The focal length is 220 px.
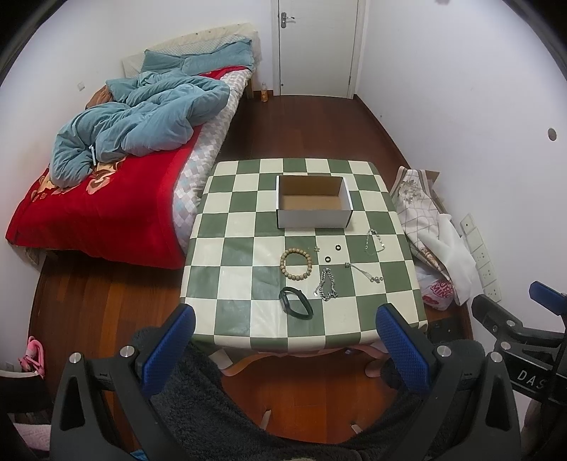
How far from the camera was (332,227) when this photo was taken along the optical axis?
54.3 centimetres

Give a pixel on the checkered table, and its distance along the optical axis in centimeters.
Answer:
(233, 305), 43.8 centimeters

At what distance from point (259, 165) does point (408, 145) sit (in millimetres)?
1194

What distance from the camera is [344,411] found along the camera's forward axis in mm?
631

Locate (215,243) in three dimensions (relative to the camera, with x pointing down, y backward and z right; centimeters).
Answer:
(0.7, -52.0, -17.4)

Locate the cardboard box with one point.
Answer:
[314, 219]

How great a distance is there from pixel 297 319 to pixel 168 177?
1.821ft

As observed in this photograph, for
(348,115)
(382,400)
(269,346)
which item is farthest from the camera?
(348,115)

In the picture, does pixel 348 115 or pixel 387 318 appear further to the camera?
pixel 348 115

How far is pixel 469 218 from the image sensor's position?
0.755 m

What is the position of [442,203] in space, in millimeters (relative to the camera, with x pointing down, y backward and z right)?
(-197, -925, 832)

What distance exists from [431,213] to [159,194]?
3.748ft

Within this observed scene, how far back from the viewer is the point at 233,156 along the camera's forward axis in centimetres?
143.4

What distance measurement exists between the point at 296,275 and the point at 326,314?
0.106m

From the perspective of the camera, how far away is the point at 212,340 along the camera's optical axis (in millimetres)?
395

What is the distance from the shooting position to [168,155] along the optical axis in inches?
25.81

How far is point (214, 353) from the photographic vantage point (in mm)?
435

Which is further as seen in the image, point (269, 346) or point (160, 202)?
point (160, 202)

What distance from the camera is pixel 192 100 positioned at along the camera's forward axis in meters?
0.585
